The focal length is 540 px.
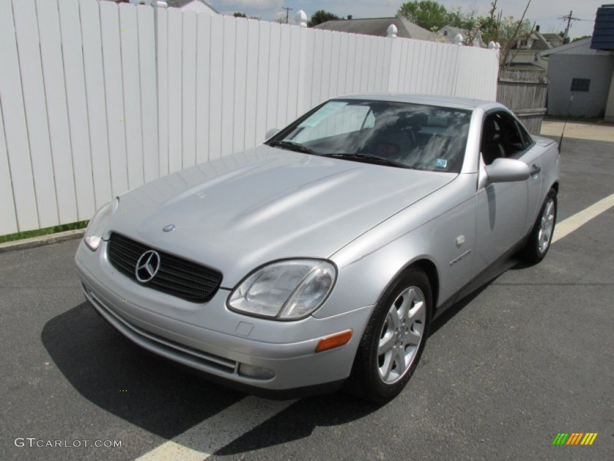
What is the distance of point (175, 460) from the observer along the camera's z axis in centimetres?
238

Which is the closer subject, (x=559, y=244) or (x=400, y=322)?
(x=400, y=322)

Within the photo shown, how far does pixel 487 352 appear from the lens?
3.48 metres

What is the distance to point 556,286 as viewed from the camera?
4648 mm

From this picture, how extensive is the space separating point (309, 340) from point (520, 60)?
6040 cm

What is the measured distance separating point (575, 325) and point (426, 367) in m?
1.43

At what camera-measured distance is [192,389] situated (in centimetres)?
289

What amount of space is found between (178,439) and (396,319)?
1212mm

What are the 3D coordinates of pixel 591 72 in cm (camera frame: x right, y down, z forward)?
(1398, -773, 2638)

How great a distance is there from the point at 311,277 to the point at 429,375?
48.5 inches

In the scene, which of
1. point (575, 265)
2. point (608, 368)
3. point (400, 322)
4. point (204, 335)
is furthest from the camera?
point (575, 265)

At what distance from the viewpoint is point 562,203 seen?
779 cm

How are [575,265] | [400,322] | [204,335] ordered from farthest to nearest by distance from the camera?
1. [575,265]
2. [400,322]
3. [204,335]

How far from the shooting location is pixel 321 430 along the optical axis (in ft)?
8.64

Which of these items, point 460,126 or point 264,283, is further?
point 460,126

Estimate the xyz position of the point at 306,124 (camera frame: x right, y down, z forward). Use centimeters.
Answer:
(-1, -88, 446)

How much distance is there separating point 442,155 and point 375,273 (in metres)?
1.40

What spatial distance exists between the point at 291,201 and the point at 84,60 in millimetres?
3283

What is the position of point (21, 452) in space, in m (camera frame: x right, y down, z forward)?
(-1.27, 0.99, 2.39)

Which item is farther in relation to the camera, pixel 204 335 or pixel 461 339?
pixel 461 339

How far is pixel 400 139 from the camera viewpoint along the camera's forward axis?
12.5ft

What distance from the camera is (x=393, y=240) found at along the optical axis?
2680 millimetres

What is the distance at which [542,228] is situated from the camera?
5.05 meters
